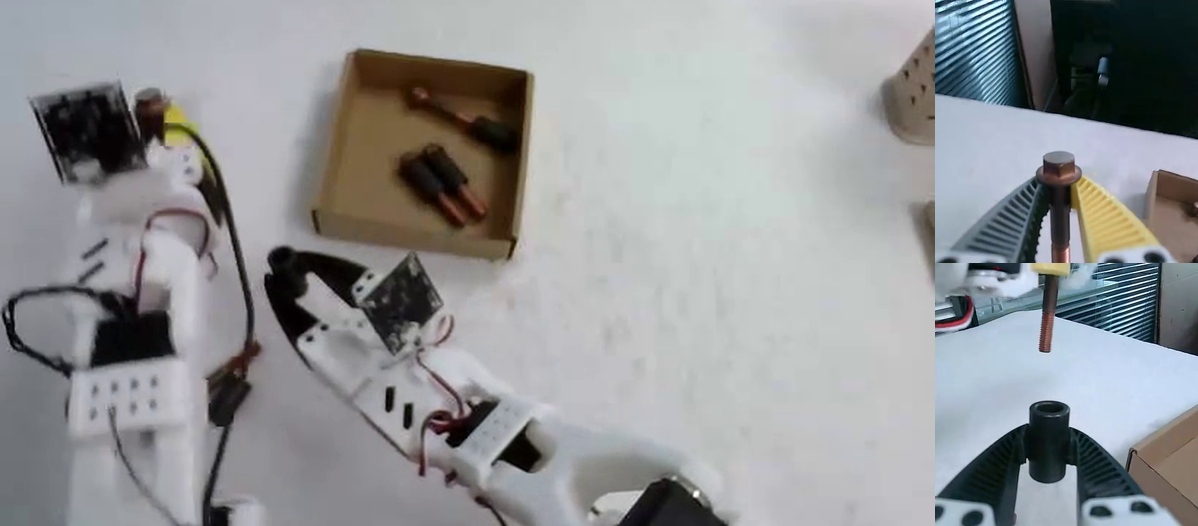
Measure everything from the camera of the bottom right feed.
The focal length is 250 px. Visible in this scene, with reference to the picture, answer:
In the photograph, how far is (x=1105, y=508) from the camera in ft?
0.26

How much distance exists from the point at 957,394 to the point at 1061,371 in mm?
155

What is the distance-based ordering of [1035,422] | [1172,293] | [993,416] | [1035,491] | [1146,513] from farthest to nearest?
[1172,293] → [993,416] → [1035,491] → [1035,422] → [1146,513]

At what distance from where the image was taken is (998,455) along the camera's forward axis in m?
0.10

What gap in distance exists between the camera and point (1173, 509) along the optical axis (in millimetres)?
175

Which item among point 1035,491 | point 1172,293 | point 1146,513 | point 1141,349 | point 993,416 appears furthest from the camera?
point 1172,293

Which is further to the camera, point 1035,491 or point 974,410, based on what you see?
point 974,410

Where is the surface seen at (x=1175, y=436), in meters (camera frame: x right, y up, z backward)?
(0.100, -0.038, -0.233)

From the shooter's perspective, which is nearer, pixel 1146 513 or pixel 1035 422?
pixel 1146 513

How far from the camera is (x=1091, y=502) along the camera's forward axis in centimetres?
7.8

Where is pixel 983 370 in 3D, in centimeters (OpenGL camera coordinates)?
(-13.2, 3.9, -38.8)

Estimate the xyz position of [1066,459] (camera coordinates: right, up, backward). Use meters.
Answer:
(0.000, -0.033, -0.127)

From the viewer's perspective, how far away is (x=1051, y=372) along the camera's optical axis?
38.2cm

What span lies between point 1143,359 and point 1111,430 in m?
0.19

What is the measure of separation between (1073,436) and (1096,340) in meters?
0.39

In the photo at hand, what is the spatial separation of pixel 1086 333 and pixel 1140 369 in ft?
0.56

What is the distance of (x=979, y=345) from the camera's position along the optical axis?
468 millimetres

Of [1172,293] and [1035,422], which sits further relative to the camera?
[1172,293]

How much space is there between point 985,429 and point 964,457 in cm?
4.1

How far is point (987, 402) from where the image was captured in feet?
1.03

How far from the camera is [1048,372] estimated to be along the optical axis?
0.38 meters

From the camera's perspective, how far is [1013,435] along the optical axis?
0.12m

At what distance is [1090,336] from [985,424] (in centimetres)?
30.6
